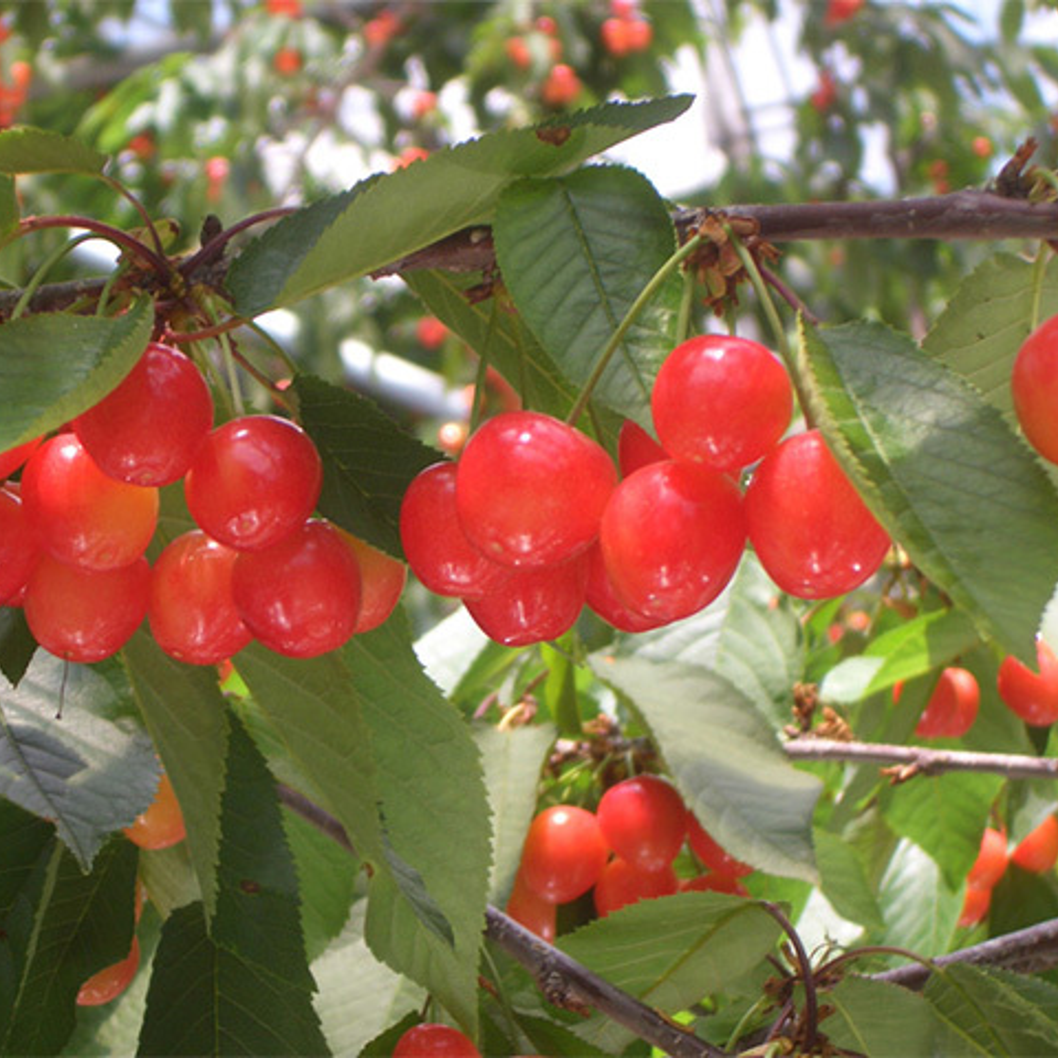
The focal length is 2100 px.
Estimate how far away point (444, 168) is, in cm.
31.2
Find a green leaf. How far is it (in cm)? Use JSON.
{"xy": [422, 201], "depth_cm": 31.3}
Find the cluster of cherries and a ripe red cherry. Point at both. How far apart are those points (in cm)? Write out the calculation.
Cluster of cherries: pixel (642, 521), depth ~ 29.8 cm
Ripe red cherry: pixel (812, 521), depth ~ 29.3 cm
Offset in the image plane ~ 2.3 cm
Depth offset = 29.8 - 29.3 = 0.5 cm
Straight-line distance = sqrt(offset in the image plane**2 + depth offset**2) = sqrt(2.3**2 + 0.5**2) = 2.4 cm
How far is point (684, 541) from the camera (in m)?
0.297
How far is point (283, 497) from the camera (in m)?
0.315
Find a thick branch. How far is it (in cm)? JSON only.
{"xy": [979, 761], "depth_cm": 50.5}
